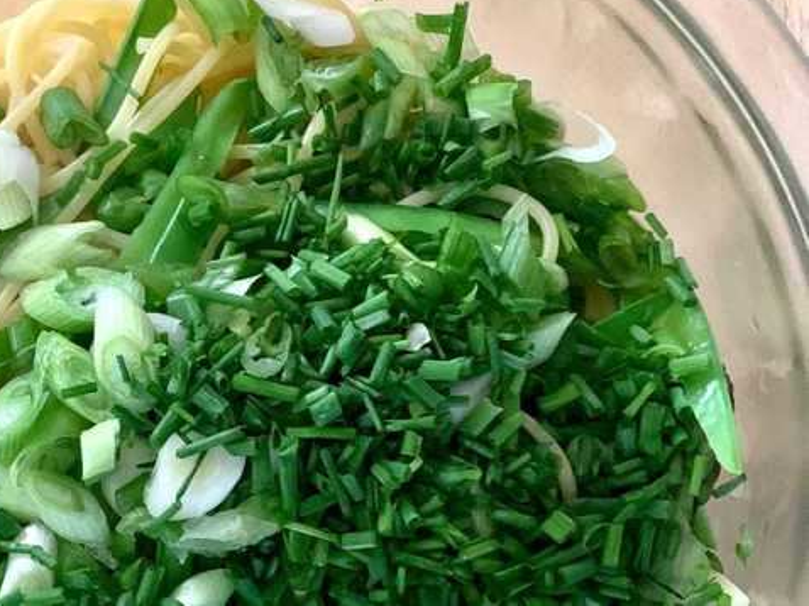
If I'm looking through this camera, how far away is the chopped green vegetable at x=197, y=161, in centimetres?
roughly 43.2 centimeters
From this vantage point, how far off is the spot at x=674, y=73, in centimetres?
roughly 46.6 centimeters
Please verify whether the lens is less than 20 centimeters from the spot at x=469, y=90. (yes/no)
no
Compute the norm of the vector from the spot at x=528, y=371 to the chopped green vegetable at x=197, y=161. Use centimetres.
roughly 8.0 centimeters
